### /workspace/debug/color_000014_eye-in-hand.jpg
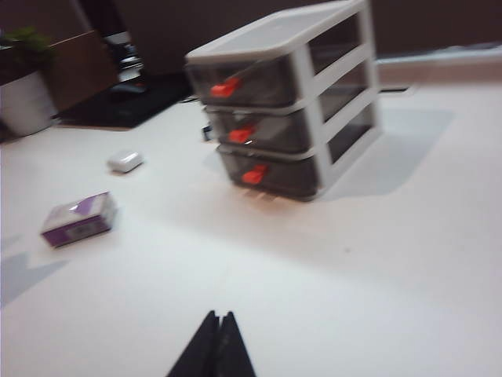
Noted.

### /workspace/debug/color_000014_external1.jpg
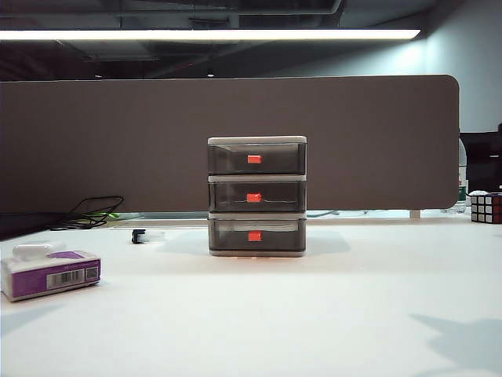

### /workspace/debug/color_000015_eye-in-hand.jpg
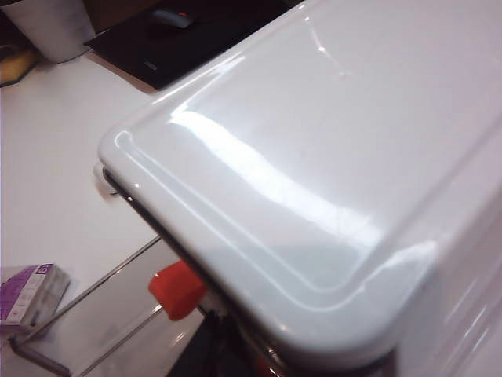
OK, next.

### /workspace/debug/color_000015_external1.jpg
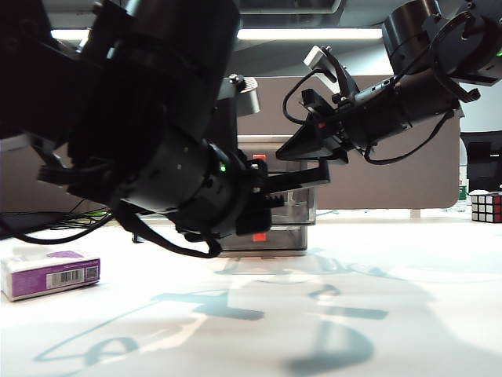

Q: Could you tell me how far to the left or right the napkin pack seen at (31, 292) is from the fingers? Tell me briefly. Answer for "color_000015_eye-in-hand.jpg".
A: 172 millimeters to the left, roughly.
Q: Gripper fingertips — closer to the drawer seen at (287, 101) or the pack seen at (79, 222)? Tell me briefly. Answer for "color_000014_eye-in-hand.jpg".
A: The closer one is the drawer.
